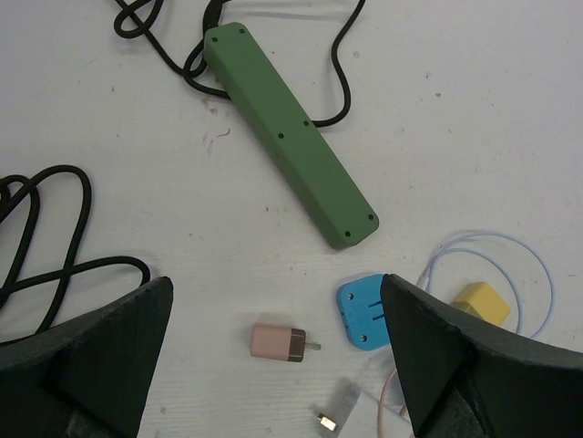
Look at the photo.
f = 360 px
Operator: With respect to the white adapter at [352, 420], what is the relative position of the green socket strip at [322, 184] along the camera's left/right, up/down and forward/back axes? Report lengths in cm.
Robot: Left: 2.3 centimeters, then up: 20.0 centimeters, then forward: 3.7 centimeters
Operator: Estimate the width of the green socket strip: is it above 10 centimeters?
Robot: No
